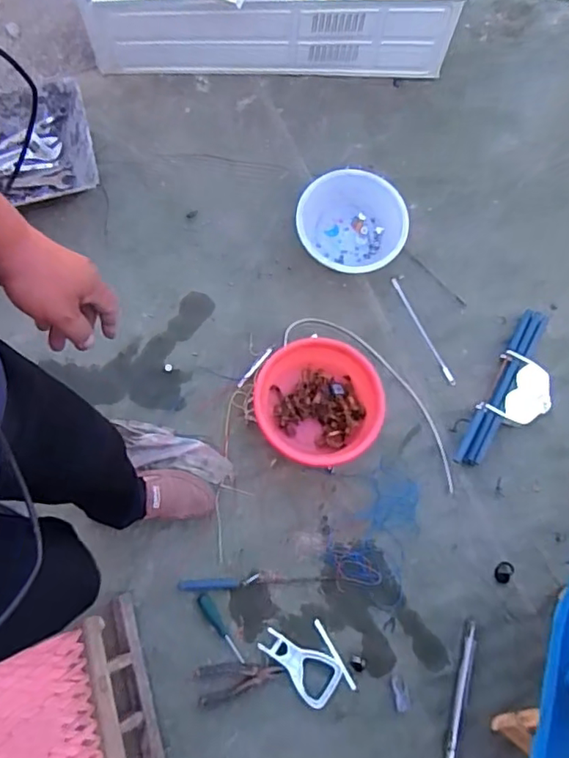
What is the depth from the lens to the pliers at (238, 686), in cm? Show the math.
Opposite edges: (199, 681), (279, 672)
Real size across the line of sight ~ 15.3 cm
Apparent size = sqrt((279 - 199)**2 + (681 - 672)**2) = 81 px
Focal length ~ 570 px
Depth = focal length * real size / apparent size = 570 * 15.3 / 81 = 107.7 cm
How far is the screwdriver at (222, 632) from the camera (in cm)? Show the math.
Opposite edges: (200, 592), (240, 663)
Real size across the line of sight ~ 16.2 cm
Apparent size = sqrt((240 - 200)**2 + (663 - 592)**2) = 81 px
Depth = focal length * real size / apparent size = 570 * 16.2 / 81 = 114.0 cm
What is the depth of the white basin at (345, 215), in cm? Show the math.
Opposite edges: (294, 221), (409, 221)
Real size across the line of sight ~ 27.4 cm
Apparent size = 409 - 294 = 115 px
Depth = focal length * real size / apparent size = 570 * 27.4 / 115 = 135.8 cm
